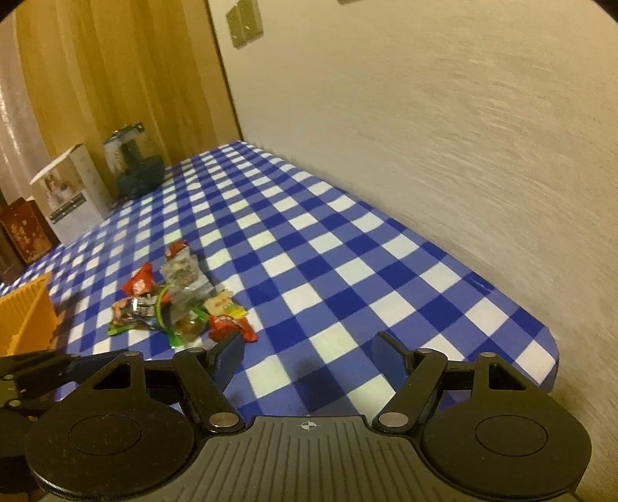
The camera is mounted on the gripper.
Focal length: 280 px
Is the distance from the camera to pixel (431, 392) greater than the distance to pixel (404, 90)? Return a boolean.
false

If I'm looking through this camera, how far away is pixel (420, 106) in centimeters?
roughly 20.4 cm

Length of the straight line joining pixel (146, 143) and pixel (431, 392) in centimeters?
roughly 67.8 cm

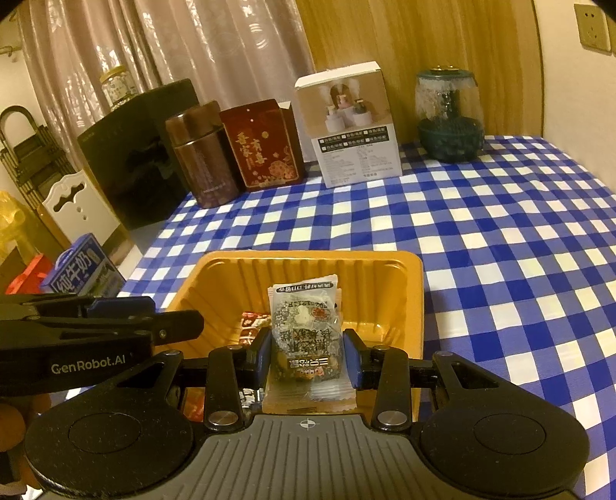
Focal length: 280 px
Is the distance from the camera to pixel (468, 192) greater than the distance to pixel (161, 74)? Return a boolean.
false

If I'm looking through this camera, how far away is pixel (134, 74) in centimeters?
roughly 107.6 cm

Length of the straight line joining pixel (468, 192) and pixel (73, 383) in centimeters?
roughly 46.6 cm

